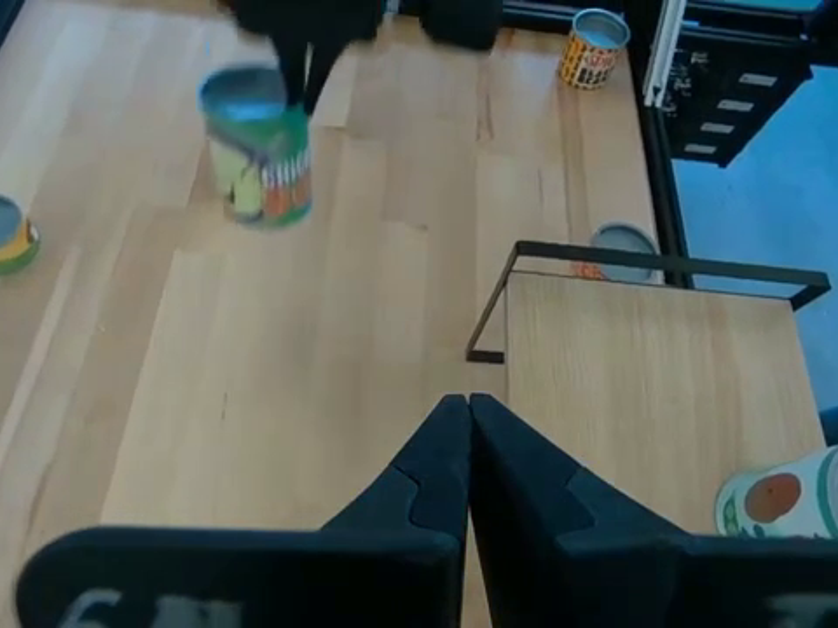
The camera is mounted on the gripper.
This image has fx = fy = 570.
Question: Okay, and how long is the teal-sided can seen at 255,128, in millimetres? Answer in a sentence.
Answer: The actual length of the teal-sided can seen at 255,128 is close to 99 mm.

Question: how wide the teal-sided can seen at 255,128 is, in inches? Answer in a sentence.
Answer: Measured across, the teal-sided can seen at 255,128 comes to 2.4 in.

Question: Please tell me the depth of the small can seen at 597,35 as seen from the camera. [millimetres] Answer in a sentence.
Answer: Seen from the camera, the small can seen at 597,35 lies at a depth of 626 mm.

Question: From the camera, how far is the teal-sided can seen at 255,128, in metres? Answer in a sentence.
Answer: From the lens, the teal-sided can seen at 255,128 is about 0.327 m away.

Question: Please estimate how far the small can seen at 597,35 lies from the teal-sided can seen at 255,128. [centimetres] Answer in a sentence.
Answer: From the small can seen at 597,35 to the teal-sided can seen at 255,128 it is 47.1 cm.

